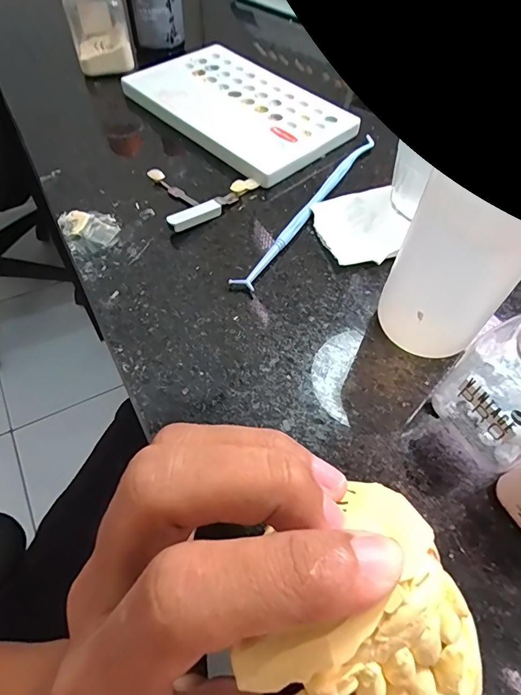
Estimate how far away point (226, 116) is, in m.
0.299
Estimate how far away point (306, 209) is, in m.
0.249
